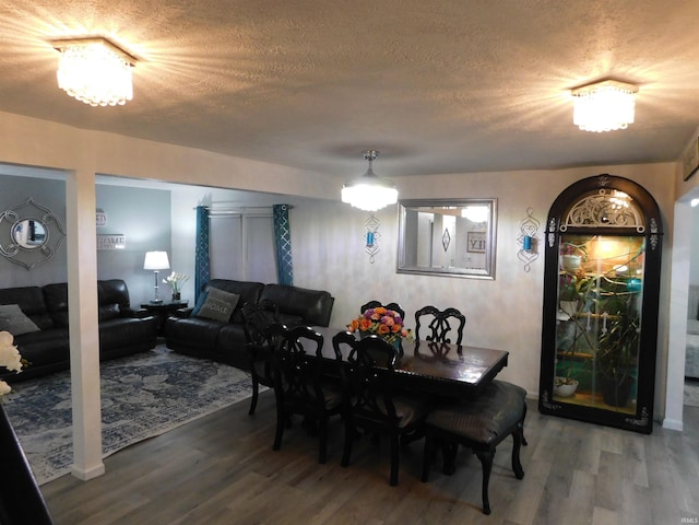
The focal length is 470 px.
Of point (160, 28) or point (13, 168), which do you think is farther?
point (13, 168)

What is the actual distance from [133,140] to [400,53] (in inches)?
92.2

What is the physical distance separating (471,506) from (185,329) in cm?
439

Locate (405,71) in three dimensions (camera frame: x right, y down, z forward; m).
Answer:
(0.22, -0.75, 1.84)

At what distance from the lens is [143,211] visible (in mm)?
7254

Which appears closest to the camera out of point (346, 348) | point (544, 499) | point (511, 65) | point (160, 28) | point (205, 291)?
point (160, 28)

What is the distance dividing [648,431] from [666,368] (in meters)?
0.58

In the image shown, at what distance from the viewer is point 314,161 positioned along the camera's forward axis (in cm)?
425

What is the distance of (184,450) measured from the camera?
3.63m

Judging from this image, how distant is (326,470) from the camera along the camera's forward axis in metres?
3.37

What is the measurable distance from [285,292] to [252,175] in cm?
224

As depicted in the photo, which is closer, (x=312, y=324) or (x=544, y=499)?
(x=544, y=499)

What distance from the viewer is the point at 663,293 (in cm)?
415

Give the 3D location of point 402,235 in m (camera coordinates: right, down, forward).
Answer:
(0.61, -0.31, 5.41)

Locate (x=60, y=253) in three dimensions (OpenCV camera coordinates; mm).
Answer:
(-3811, -122, 6184)

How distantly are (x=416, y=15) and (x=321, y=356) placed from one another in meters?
2.54

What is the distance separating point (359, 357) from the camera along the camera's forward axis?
10.4 ft

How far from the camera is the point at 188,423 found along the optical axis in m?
4.10

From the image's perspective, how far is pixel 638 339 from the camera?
162 inches

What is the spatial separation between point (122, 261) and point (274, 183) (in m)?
3.74

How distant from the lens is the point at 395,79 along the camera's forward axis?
6.34 ft

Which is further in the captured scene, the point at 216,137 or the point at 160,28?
the point at 216,137

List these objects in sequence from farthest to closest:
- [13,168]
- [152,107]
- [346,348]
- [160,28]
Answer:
1. [13,168]
2. [346,348]
3. [152,107]
4. [160,28]
